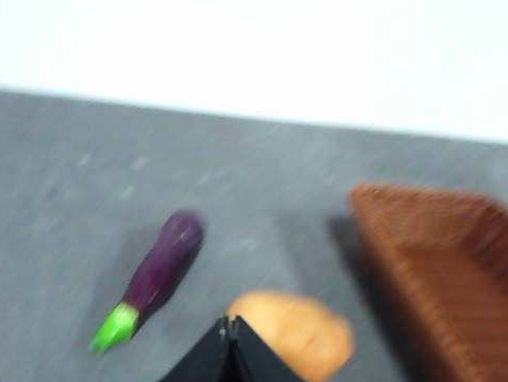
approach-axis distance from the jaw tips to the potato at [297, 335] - 16 cm
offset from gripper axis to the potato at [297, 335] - right: 5 cm, down: 10 cm
